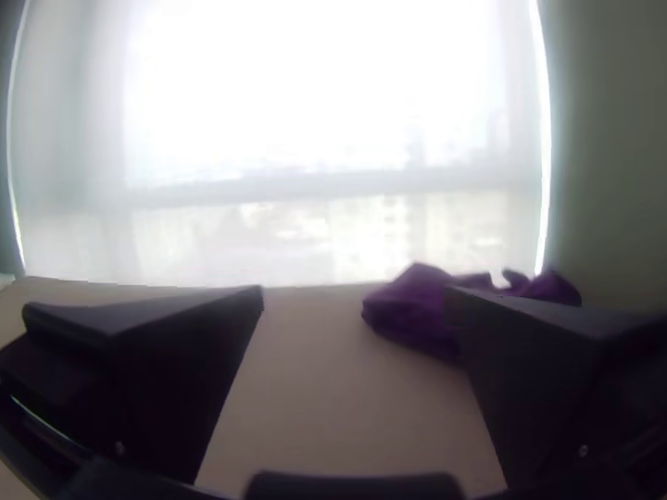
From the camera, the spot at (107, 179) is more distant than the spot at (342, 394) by 0.426 metres.
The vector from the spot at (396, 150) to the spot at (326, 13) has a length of 0.385 metres.
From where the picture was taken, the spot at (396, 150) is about 0.705 metres away.
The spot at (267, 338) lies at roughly 0.428 metres from the camera.
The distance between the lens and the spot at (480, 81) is 0.643 metres.
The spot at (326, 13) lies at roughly 0.609 metres from the camera.
